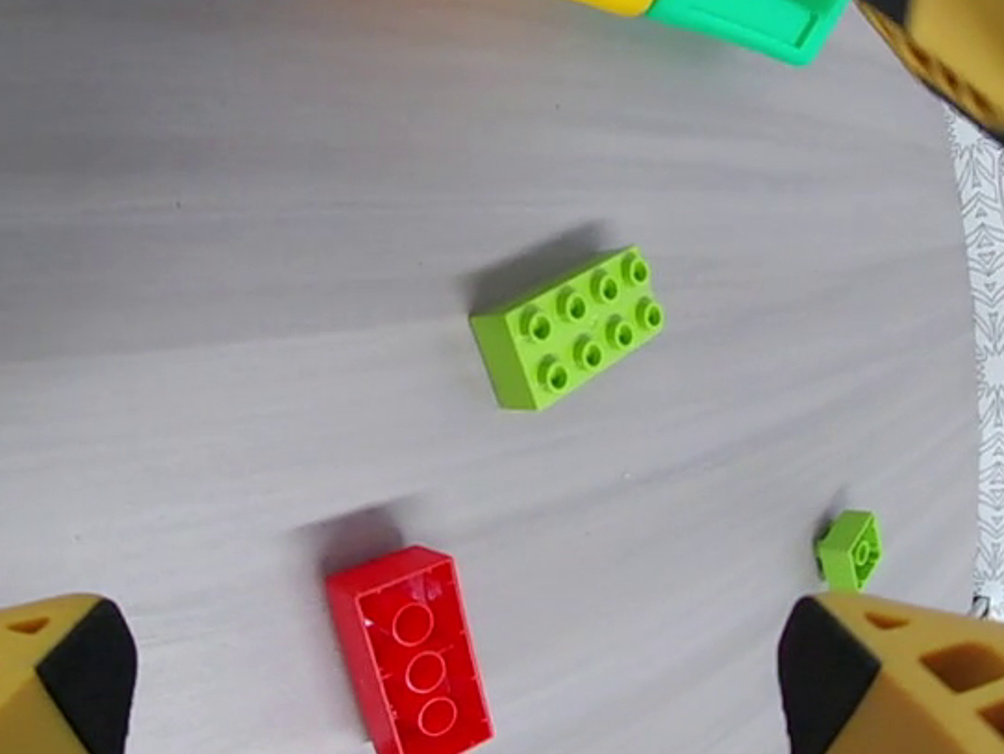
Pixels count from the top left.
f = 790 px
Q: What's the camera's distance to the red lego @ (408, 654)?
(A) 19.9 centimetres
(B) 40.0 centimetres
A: A
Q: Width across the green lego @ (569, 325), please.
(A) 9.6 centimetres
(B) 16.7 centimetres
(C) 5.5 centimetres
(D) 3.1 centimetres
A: D
